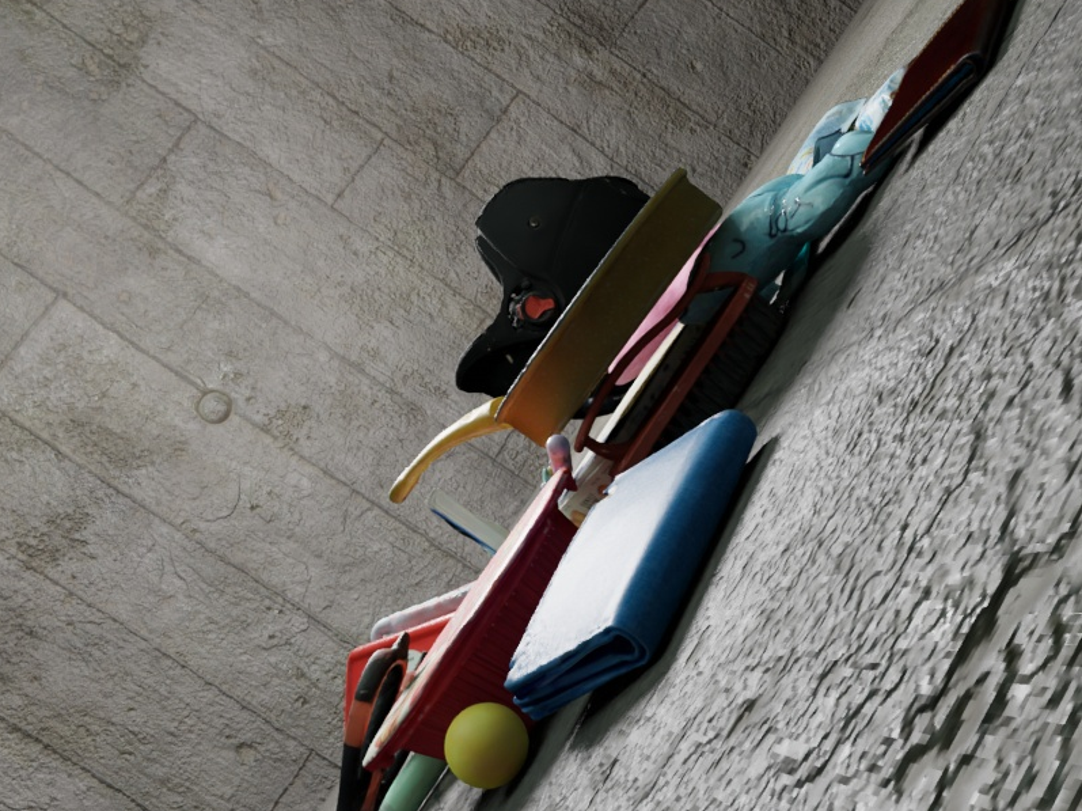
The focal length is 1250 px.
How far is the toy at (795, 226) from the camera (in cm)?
79.0
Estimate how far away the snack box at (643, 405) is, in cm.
88.8
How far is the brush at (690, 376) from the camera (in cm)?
73.5
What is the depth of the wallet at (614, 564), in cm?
54.8
